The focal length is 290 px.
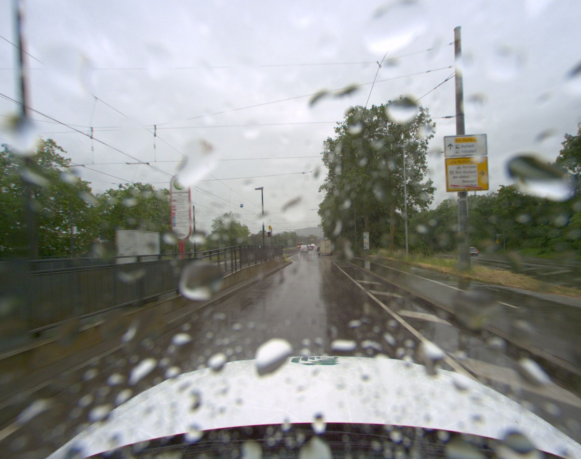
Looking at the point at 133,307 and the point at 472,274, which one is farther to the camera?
the point at 472,274

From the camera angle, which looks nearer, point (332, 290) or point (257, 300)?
point (257, 300)

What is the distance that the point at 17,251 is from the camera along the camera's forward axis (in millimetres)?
37197

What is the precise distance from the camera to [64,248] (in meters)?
38.7

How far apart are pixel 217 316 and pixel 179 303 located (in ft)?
7.55

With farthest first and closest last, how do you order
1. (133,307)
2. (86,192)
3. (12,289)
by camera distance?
1. (86,192)
2. (12,289)
3. (133,307)

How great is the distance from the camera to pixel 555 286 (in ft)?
29.0

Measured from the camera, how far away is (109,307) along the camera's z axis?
4848 mm

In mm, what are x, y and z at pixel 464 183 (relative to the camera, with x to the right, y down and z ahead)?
(8193, -2100, 13115)

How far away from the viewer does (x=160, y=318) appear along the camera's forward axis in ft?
18.8

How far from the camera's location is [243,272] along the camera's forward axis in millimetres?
12278

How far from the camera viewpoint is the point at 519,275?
11909 millimetres

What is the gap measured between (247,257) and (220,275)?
3.66 m

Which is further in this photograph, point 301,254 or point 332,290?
point 301,254

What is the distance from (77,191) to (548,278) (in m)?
42.1

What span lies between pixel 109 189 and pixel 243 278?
43923mm

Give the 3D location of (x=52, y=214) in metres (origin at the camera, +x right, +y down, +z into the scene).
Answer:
(-25.88, -1.53, 33.97)

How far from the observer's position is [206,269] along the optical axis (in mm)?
8809

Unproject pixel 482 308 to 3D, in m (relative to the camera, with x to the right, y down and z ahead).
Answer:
(4.24, 1.70, 5.95)

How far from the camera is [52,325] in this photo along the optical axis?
3907mm

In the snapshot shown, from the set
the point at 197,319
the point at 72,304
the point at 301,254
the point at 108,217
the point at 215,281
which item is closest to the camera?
the point at 72,304

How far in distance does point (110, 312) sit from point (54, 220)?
1629 inches

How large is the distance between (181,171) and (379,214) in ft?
139
